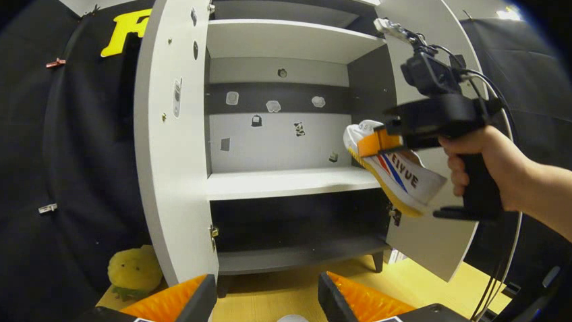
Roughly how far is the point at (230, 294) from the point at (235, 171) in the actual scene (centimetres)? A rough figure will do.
44
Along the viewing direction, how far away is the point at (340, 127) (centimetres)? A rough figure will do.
75
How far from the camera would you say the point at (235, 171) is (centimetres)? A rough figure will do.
70
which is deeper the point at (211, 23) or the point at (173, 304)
point at (211, 23)
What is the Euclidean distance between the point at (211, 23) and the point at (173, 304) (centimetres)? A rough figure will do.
61
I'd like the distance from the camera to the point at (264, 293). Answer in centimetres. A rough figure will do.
46
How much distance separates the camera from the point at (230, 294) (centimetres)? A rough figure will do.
44
